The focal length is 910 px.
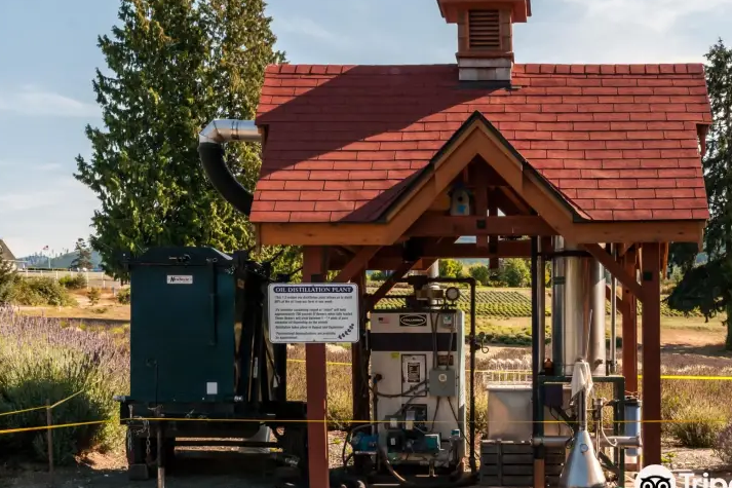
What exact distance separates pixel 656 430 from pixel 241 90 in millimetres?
25977

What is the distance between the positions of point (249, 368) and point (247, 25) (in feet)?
87.9

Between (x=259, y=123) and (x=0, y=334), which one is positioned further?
(x=0, y=334)

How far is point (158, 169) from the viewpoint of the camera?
3163cm

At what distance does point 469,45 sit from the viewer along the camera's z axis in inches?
469

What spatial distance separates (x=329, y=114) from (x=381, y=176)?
53.0 inches

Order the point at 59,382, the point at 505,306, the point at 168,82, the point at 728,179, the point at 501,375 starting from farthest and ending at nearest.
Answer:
the point at 505,306, the point at 728,179, the point at 168,82, the point at 501,375, the point at 59,382

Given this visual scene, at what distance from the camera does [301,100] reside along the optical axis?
11.6m

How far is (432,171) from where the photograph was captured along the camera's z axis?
9628mm

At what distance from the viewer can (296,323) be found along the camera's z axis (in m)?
9.95

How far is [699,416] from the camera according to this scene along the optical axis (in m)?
13.3

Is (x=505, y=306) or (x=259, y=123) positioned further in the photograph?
(x=505, y=306)

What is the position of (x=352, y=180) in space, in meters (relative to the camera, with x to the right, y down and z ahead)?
(-0.15, -0.73, 10.49)

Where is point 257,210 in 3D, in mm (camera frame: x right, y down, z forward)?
(-1200, -375, 10099)

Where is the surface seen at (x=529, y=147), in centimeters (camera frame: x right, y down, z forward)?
(193, -114, 1068)

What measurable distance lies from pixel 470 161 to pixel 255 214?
2.45 metres

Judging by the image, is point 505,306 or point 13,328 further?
point 505,306

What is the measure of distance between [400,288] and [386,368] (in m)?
30.3

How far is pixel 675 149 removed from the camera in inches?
416

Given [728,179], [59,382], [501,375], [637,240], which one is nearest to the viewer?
[637,240]

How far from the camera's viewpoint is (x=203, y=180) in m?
32.6

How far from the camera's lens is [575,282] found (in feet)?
33.9

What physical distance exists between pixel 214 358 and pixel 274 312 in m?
1.36
